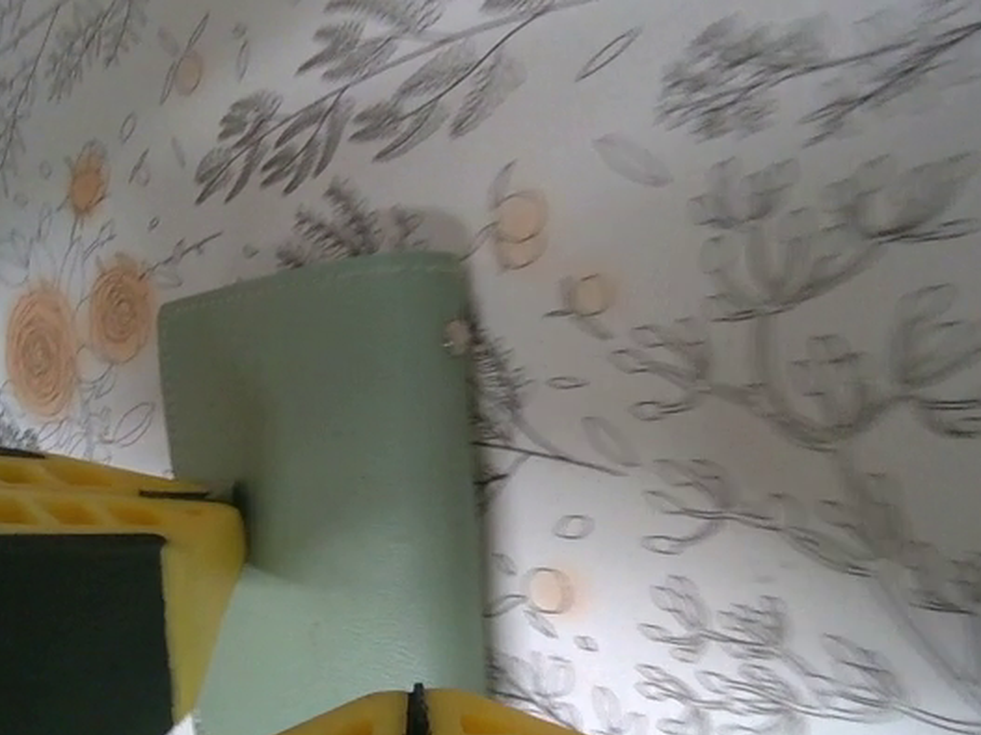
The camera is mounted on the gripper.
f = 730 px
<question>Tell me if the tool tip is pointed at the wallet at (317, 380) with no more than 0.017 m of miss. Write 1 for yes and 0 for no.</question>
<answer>0</answer>
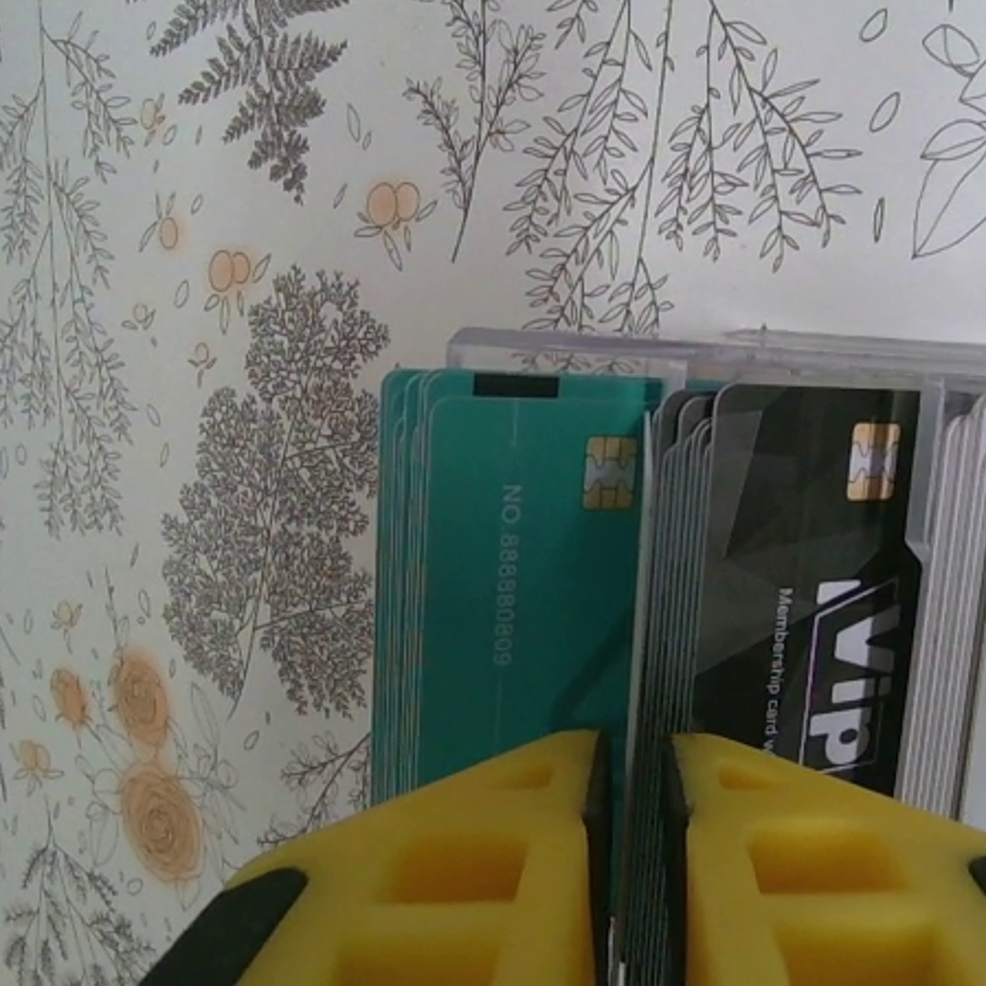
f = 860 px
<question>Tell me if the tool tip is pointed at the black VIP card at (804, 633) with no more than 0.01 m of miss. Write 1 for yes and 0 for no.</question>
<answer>0</answer>
